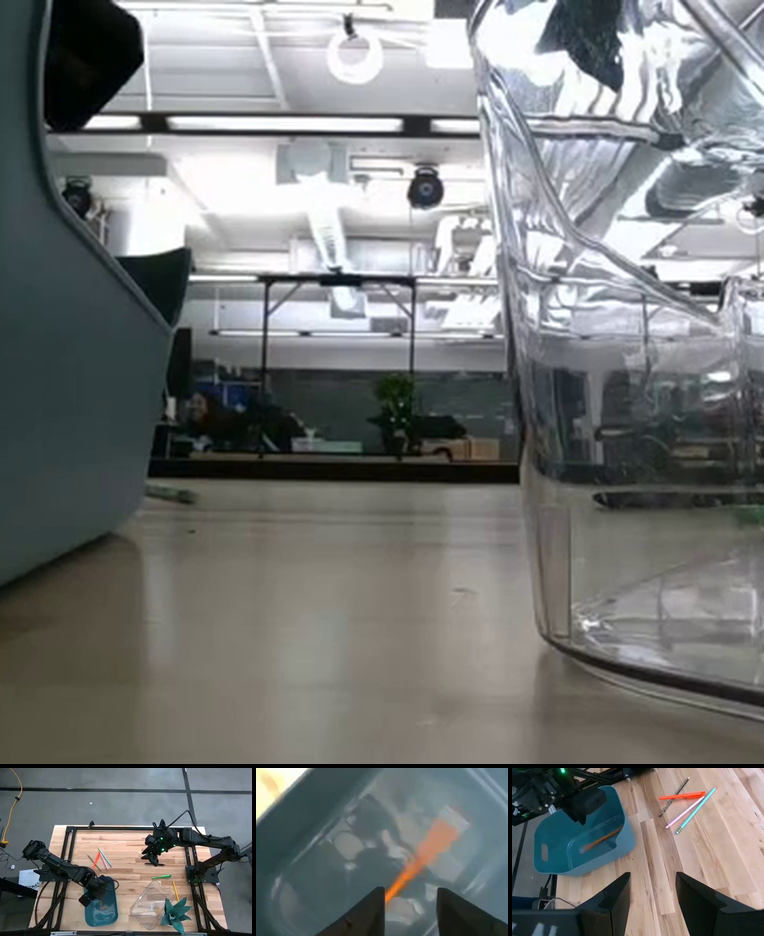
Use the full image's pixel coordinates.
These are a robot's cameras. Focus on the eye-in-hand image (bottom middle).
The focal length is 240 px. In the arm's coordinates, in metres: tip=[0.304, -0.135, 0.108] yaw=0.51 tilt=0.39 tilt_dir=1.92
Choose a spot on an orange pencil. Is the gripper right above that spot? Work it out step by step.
Orange pencil: pixel (424, 856)
Spot straight below the gripper: (395, 883)
Offset right in the picture: about 0.029 m
Offset up in the picture: about 0.026 m
Picture right, in the arm's axes = (cos(yaw), sin(yaw)) = (cos(0.51), sin(0.51)) = (0.873, 0.488)
Picture up, in the arm's axes = (-sin(yaw), cos(yaw)) = (-0.488, 0.873)
Move = offset right * picture right + offset up * picture up = 0.029 * (0.873, 0.488) + 0.026 * (-0.488, 0.873) = (0.013, 0.037) m
Target = tip + move = (0.304, -0.135) + (0.013, 0.037) = (0.317, -0.098) m
Distance to move = sqrt(0.013^2 + 0.037^2) = 0.039 m
Lined up (within 0.02 m)? 0.039 >= 0.02, so no
